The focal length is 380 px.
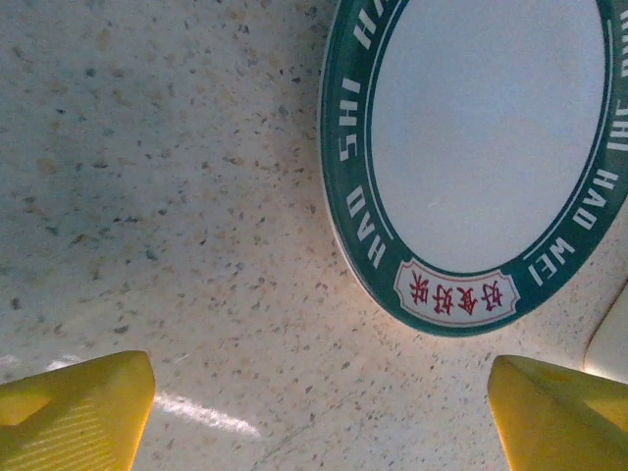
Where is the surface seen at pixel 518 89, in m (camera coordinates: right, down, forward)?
(0.088, -0.062, 0.163)

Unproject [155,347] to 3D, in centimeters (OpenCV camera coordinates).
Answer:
(-5.2, 3.7, 12.5)

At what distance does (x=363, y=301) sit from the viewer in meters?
0.16

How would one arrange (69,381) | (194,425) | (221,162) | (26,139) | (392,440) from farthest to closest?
(392,440) > (194,425) > (221,162) > (26,139) > (69,381)

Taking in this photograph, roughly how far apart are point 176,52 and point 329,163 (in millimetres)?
52

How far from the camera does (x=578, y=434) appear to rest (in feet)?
0.20

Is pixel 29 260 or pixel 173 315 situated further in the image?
pixel 173 315

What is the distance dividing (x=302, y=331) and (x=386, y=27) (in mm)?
111

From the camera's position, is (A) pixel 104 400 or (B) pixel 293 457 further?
(B) pixel 293 457

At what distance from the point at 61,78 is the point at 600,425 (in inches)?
5.27

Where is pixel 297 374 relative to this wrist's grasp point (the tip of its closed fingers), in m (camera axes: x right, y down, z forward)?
(-0.008, 0.022, 0.062)

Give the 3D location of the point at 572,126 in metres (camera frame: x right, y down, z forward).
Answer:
(0.125, -0.053, 0.183)

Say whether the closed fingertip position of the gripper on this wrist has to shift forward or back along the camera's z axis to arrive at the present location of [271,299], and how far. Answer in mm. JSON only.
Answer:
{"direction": "forward", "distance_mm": 46}

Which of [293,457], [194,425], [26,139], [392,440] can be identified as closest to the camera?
[26,139]

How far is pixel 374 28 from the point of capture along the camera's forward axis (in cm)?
11.5

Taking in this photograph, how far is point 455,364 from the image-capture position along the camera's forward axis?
0.652 feet

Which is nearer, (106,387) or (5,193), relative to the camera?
(106,387)

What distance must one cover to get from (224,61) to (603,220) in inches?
7.68

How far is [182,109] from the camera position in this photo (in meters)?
0.11

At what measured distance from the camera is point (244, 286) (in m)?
0.13

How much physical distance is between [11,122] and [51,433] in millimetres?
75

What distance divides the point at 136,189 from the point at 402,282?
98 millimetres

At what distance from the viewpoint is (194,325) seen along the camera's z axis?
0.13 metres

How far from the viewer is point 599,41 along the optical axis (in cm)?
16.8

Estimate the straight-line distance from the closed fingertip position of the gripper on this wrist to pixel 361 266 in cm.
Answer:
4.6

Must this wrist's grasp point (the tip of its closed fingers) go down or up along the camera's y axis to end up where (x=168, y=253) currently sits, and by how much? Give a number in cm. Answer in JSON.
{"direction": "up", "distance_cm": 2.8}

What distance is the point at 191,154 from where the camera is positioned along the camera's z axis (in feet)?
0.37
